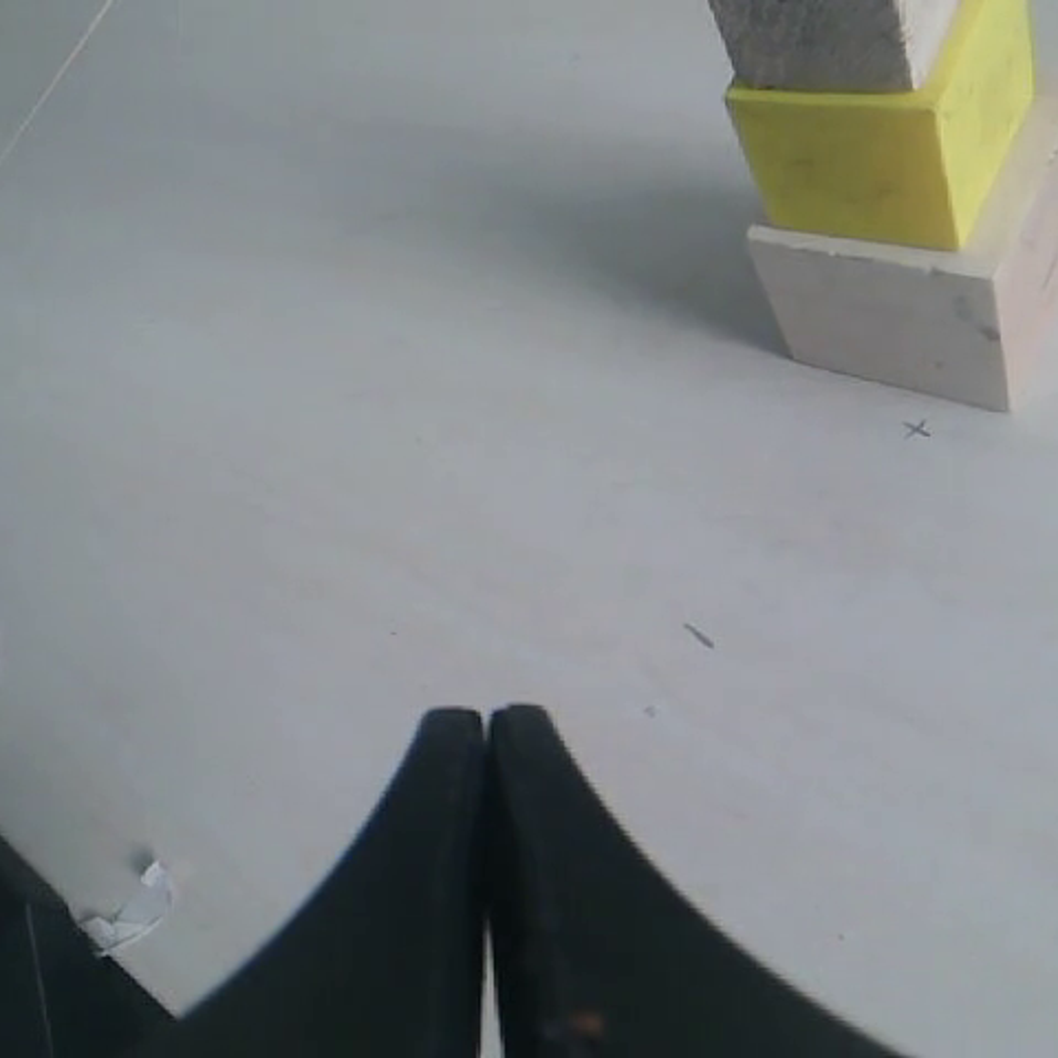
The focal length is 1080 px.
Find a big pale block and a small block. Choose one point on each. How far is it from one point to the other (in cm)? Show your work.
Big pale block: at (929, 320), depth ≈ 35.0 cm
Small block: at (801, 45), depth ≈ 28.7 cm
Offset across the image ≈ 8.7 cm
Depth offset = 35.0 − 28.7 = 6.3 cm
Distance = √(offset across the image² + depth offset²) = √(8.7² + 6.3²) = 10.7 cm
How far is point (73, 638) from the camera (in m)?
0.547
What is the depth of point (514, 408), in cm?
48.0
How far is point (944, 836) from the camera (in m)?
0.332
